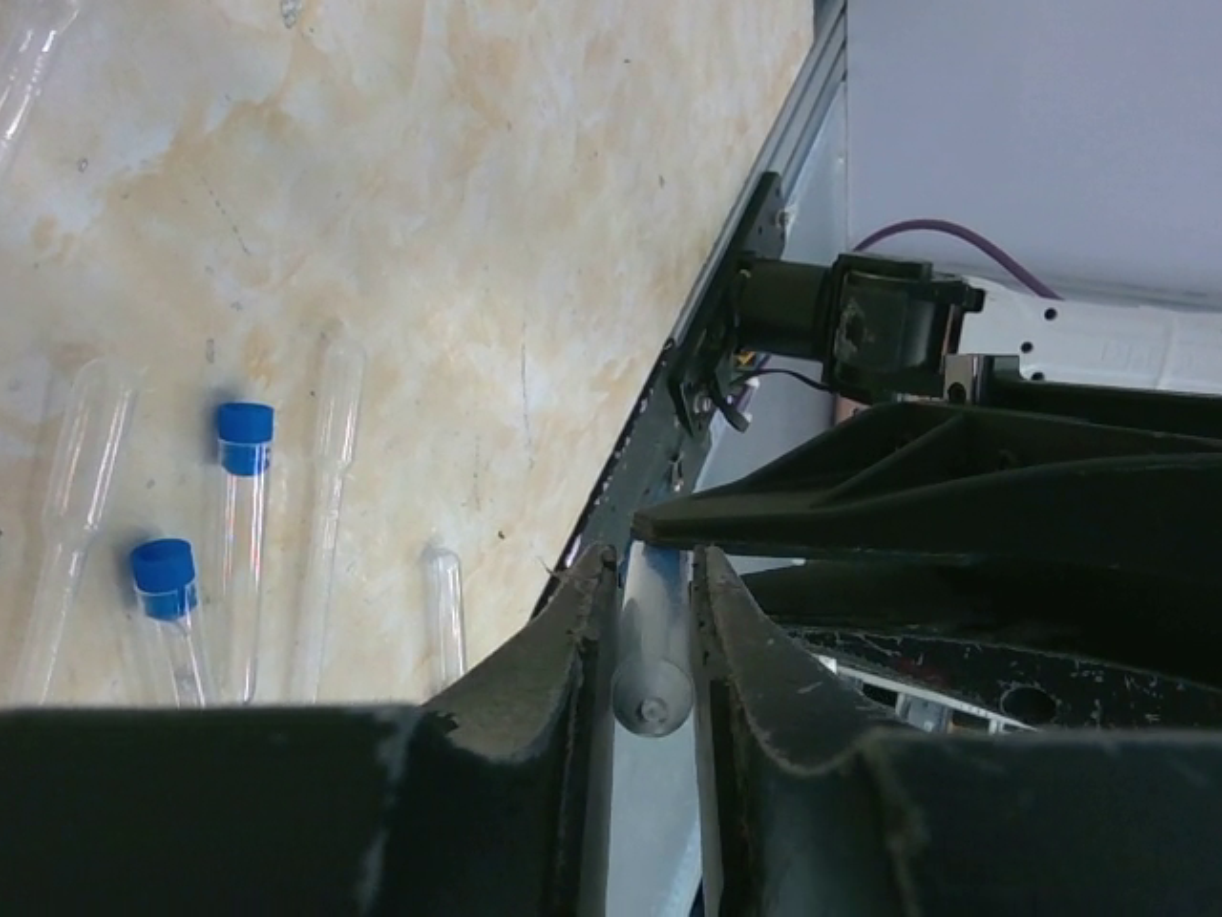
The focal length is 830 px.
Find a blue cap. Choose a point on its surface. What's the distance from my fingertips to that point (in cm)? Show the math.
Where the fingertips would meet: at (655, 566), depth ≈ 14.9 cm
Blue cap: at (245, 421), depth ≈ 20.7 cm
Forward = object depth - fingertip depth = 20.7 - 14.9 = 5.8 cm
Right of the fingertips ≈ -10.3 cm
Down from the fingertips ≈ -2.9 cm
Total distance = √(forward² + right² + down²) = √(5.8² + (-10.3)² + (-2.9)²) = 12.2 cm
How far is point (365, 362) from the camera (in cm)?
25.3
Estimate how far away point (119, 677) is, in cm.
19.7
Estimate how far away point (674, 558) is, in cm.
16.4
